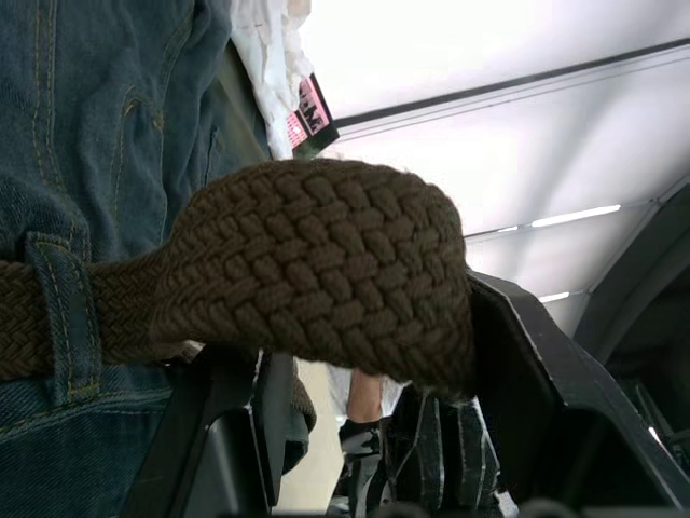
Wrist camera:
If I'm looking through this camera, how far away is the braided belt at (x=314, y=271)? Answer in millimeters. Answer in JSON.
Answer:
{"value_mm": 64}
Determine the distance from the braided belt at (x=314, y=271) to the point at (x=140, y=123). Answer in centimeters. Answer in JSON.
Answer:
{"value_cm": 20.4}
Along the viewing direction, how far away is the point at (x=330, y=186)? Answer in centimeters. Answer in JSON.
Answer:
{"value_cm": 6.9}
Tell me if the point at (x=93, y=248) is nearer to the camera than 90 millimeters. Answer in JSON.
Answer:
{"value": false}
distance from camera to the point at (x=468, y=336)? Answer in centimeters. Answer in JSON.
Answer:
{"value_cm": 7.3}
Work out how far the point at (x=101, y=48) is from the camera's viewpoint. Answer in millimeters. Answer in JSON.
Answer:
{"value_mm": 203}
